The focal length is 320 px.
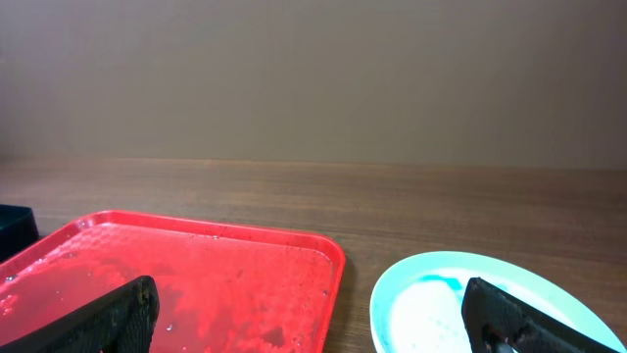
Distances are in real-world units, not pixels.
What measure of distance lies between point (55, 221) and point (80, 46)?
1.213 feet

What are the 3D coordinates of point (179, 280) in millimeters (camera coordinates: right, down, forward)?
(-147, 119, 356)

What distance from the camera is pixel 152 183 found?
0.599m

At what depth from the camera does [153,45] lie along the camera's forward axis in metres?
0.609

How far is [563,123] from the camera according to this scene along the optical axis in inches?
20.51

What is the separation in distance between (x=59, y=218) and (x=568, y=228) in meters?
0.740

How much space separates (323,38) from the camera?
540 mm

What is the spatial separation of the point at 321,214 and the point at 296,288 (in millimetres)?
151

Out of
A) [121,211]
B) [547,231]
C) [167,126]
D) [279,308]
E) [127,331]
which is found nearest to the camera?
[127,331]

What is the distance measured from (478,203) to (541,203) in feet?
0.285

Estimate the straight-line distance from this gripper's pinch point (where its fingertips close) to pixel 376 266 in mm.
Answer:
287

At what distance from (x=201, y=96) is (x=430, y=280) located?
531 millimetres

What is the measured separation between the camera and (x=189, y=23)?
57.6 centimetres

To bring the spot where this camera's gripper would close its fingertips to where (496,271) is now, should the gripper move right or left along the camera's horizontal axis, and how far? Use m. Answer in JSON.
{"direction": "right", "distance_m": 0.189}

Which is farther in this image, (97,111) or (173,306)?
(97,111)

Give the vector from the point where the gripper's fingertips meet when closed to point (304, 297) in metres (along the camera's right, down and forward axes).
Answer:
(-0.006, 0.090, 0.228)

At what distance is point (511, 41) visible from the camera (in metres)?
0.487

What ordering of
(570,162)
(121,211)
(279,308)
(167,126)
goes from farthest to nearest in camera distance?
(167,126) → (570,162) → (121,211) → (279,308)

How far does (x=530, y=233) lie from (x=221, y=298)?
0.382m

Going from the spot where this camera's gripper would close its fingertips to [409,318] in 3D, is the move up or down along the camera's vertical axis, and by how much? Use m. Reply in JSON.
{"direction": "down", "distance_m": 0.097}

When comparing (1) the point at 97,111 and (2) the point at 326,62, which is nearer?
(2) the point at 326,62

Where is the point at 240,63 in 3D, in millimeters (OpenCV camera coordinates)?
(-130, -207, 588)

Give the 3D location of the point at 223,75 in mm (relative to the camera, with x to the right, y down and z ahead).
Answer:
(-165, -191, 604)

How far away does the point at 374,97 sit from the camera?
565 millimetres

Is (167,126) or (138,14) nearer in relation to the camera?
(138,14)

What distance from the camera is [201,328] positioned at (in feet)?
0.976

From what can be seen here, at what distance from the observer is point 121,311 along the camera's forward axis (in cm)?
7.7
